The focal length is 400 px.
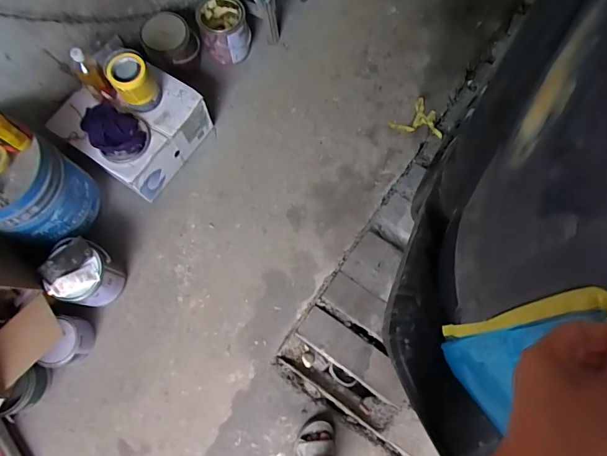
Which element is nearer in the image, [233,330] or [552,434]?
[552,434]

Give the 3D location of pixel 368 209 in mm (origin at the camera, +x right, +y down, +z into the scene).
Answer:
(206, -58, 1266)

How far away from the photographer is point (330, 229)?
1.250m

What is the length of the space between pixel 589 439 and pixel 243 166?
1.170 meters

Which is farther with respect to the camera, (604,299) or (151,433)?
(151,433)

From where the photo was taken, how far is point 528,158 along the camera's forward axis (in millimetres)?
395

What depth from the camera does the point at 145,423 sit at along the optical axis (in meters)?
1.063

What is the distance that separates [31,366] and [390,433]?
0.889 meters

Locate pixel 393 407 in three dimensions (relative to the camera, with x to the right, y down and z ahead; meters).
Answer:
(0.249, 0.498, 1.116)

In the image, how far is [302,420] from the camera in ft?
3.579

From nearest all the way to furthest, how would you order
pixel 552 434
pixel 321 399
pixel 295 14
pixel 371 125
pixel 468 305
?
pixel 552 434
pixel 468 305
pixel 321 399
pixel 371 125
pixel 295 14

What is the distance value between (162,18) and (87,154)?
529mm

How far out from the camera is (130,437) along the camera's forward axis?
1046mm

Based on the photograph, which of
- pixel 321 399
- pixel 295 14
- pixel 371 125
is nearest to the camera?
pixel 321 399

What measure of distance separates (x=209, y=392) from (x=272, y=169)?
686 mm

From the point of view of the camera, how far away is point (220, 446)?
3.454 feet

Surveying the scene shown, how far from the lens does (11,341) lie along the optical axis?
2.907ft

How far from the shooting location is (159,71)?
3.889 ft

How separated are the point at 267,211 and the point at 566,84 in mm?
944

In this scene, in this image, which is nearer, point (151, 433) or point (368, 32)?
point (151, 433)

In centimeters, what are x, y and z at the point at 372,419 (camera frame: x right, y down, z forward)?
(18.9, 52.5, 110.6)

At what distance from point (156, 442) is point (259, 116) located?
1020 millimetres

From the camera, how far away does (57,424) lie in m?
1.022
